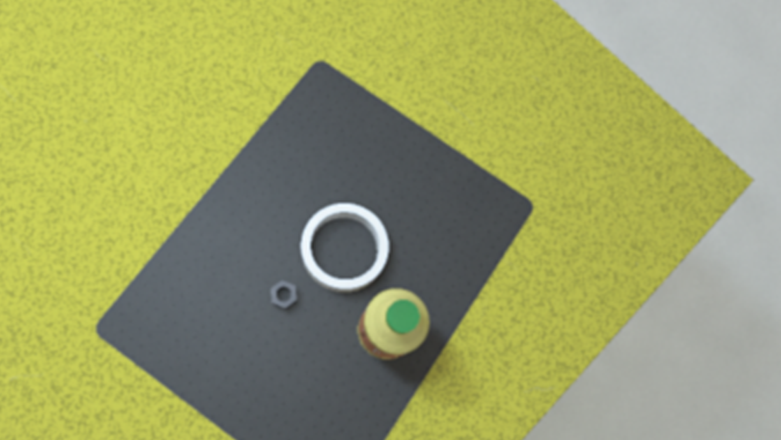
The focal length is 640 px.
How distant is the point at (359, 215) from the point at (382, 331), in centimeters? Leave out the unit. 16
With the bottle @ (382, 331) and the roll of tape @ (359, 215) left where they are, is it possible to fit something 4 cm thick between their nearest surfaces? Nope
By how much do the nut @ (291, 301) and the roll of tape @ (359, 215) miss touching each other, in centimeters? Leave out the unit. 2
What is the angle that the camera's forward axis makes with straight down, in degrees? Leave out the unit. 17
